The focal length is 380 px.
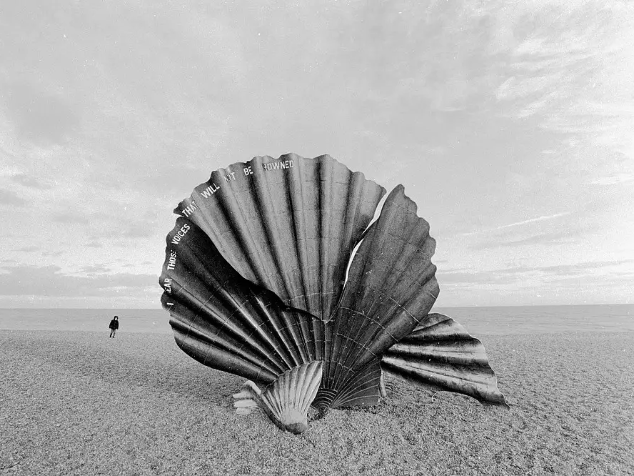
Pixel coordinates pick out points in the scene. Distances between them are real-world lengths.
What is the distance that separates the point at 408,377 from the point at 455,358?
599 millimetres

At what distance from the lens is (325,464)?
3237 mm

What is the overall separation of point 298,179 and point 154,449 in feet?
10.2

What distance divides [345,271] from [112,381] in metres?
4.29

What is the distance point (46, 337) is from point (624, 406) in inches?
520

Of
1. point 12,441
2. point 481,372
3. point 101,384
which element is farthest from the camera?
point 101,384

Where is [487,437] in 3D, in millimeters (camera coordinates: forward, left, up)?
(3920, -1745, -2035)

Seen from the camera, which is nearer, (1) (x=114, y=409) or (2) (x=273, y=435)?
(2) (x=273, y=435)

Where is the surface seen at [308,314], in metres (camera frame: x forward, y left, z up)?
(4.06, 0.10, -0.82)

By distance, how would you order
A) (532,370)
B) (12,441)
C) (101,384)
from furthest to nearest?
(532,370), (101,384), (12,441)

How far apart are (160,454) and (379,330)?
2.43 metres

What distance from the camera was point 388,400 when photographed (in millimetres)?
4794

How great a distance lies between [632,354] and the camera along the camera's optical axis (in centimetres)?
1056

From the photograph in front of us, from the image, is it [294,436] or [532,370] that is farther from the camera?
[532,370]

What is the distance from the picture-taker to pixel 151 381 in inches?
232

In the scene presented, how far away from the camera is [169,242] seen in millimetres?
4361

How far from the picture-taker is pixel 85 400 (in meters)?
4.80

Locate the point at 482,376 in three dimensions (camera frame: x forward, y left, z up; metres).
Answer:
(4.40, -1.90, -1.59)

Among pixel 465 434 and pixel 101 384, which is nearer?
pixel 465 434

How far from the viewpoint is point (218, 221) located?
4281 mm

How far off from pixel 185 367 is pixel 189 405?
9.56ft

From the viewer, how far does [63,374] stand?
6121mm

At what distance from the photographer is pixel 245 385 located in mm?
4006
